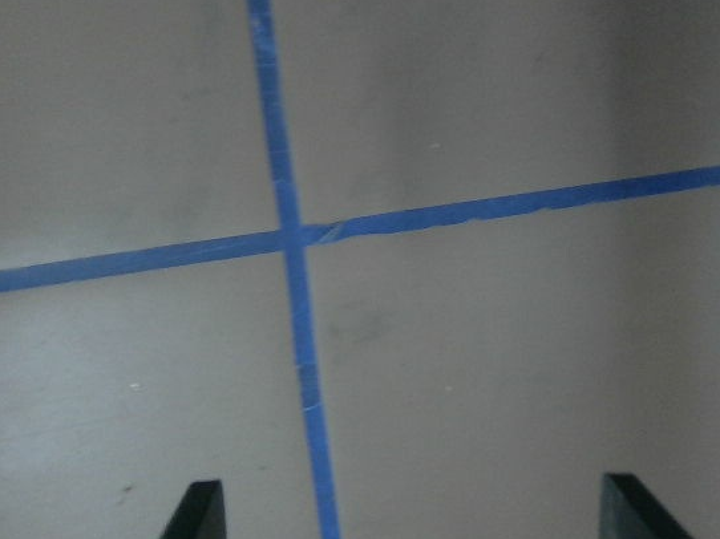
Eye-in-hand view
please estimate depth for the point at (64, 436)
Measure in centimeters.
29.4 cm
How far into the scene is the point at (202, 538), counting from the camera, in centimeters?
12.6 cm
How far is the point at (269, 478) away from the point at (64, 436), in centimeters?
10.0 cm
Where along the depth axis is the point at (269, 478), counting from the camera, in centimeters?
31.5 cm
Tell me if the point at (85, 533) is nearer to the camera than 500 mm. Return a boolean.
true
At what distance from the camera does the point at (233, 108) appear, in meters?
0.276 m
